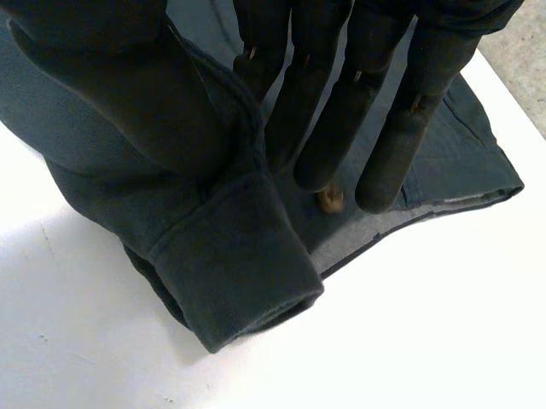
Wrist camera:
The image puts the spot at pixel x=475, y=219 at a depth of 41.5 cm.
Measured from the camera, the closer of the spot at pixel x=61, y=379 and the spot at pixel x=478, y=319 is the spot at pixel x=61, y=379.
Measured point to point, the spot at pixel x=166, y=323 and the spot at pixel x=478, y=319 are 33.6 cm apart.
The spot at pixel x=415, y=348 is at a depth of 33.7 cm.
The distance from the camera to the spot at pixel x=166, y=323 is 26.2 cm.
The 3D distance between the spot at pixel x=26, y=351 and the spot at pixel x=42, y=250 comes to 6.8 cm.
Relative to the camera, the spot at pixel x=42, y=250 sits at a depth of 24.6 cm.
